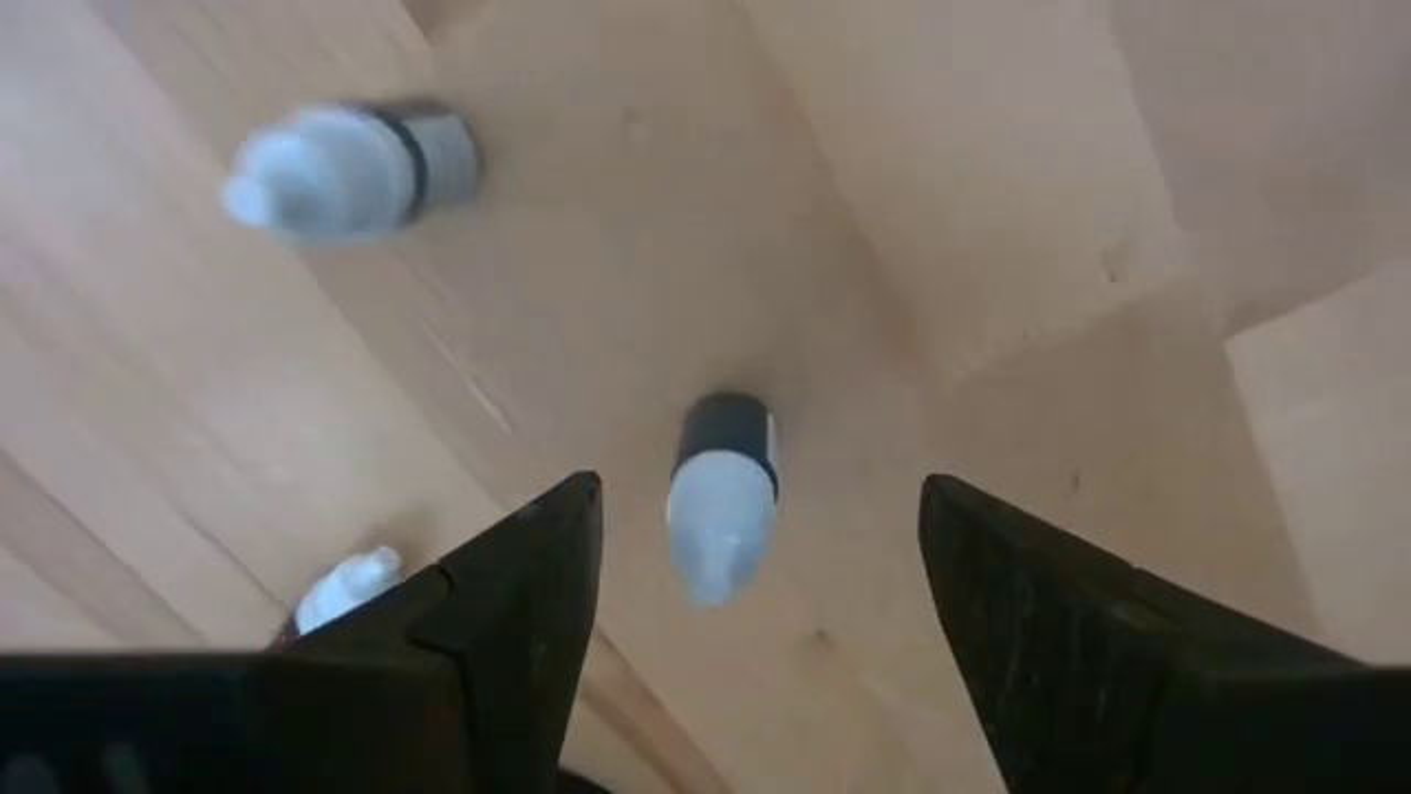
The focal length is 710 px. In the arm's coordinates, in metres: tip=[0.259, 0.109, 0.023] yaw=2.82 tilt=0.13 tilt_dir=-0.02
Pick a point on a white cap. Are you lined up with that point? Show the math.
White cap: at (722, 508)
Going straight down, the gripper lands at: (771, 512)
Gap right in the image ~ -0.007 m
Gap up in the image ~ 0.003 m
Image right, in the arm's axes = (cos(yaw), sin(yaw)) = (cos(2.82), sin(2.82)) = (-0.949, 0.316)
Image up, in the arm's axes = (-sin(yaw), cos(yaw)) = (-0.316, -0.949)
Move = gap right * image right + gap up * image up = -0.007 * (-0.949, 0.316) + 0.003 * (-0.316, -0.949) = (0.006, -0.005) m
New position = tip + move = (0.259, 0.109) + (0.006, -0.005) = (0.265, 0.104) m
Length of the move = sqrt(0.006**2 + (-0.005)**2) = 0.008 m
Lined up (within 0.02 m)? 0.008 < 0.02, so yes
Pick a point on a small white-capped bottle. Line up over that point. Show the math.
Small white-capped bottle: at (364, 574)
Going straight down, the gripper lands at: (771, 512)
Gap right in the image ~ -0.086 m
Gap up in the image ~ -0.035 m
Image right, in the arm's axes = (cos(yaw), sin(yaw)) = (cos(2.82), sin(2.82)) = (-0.949, 0.316)
Image up, in the arm's axes = (-sin(yaw), cos(yaw)) = (-0.316, -0.949)
Move = gap right * image right + gap up * image up = -0.086 * (-0.949, 0.316) + (-0.035) * (-0.316, -0.949) = (0.093, 0.006) m
New position = tip + move = (0.259, 0.109) + (0.093, 0.006) = (0.352, 0.115) m
Length of the move = sqrt(0.093**2 + 0.006**2) = 0.093 m
Already lined up (within 0.02 m)? 0.093 >= 0.02, so no
